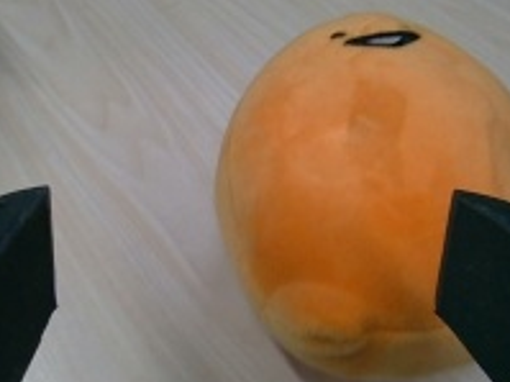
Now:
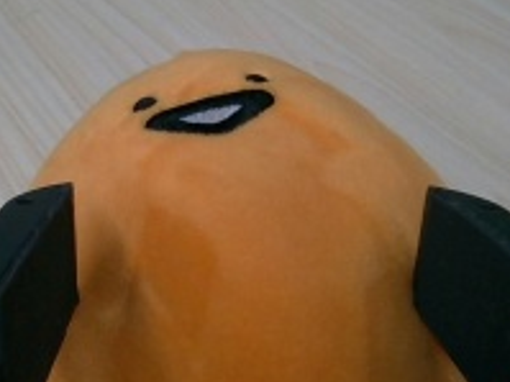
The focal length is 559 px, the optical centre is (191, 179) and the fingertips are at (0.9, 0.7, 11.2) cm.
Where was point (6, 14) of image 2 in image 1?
[154, 3]
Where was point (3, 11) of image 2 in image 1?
[152, 1]
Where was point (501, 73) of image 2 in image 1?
out of view
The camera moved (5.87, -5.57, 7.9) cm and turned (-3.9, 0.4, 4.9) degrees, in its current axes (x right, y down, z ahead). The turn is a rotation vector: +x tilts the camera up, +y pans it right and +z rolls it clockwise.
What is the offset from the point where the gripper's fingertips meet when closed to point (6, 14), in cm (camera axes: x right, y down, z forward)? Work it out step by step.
Match in image 1: (154, 3)
Lens distortion: small
With the camera's turn undone = (154, 3) rotated by (3.9, -0.4, -4.9) degrees = (132, -36)
Shift in x = 132 − 6 = 126 px
Pixels from centre = 132 − 191 = -59 px
Depth = (focal length × move right − pixels from centre × move ahead) ÷ shift = (559 × 5.87 − (-59) × 7.9) ÷ 126 = (3281.33 − (-466.1)) ÷ 126 = 3747.43 ÷ 126 = 29.7 cm
Right of the camera = (x − centre x) × depth ÷ focal length = (6 − 191) × 29.7 ÷ 559 = -9.8 cm
Down from the camera = (y − centre y) × depth ÷ focal length = (14 − 179) × 29.7 ÷ 559 = -8.8 cm
Offset = (right, down, depth) − fingertips = (-9.8, -8.8, 29.7) − (0.9, 0.7, 11.2) = (-10.7, -9.5, 18.5) cm
Between the fingers? no
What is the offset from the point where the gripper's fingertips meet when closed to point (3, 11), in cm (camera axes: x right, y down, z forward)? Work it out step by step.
Match in image 1: (152, 1)
Lens distortion: small
With the camera's turn undone = (152, 1) rotated by (3.9, -0.4, -4.9) degrees = (130, -38)
Shift in x = 130 − 3 = 127 px
Pixels from centre = 130 − 191 = -61 px
Depth = (focal length × move right − pixels from centre × move ahead) ÷ shift = (559 × 5.87 − (-61) × 7.9) ÷ 127 = (3281.33 − (-481.9)) ÷ 127 = 3763.23 ÷ 127 = 29.6 cm
Right of the camera = (x − centre x) × depth ÷ focal length = (3 − 191) × 29.6 ÷ 559 = -10.0 cm
Down from the camera = (y − centre y) × depth ÷ focal length = (11 − 179) × 29.6 ÷ 559 = -8.9 cm
Offset = (right, down, depth) − fingertips = (-10.0, -8.9, 29.6) − (0.9, 0.7, 11.2) = (-10.9, -9.6, 18.4) cm
Between the fingers? no
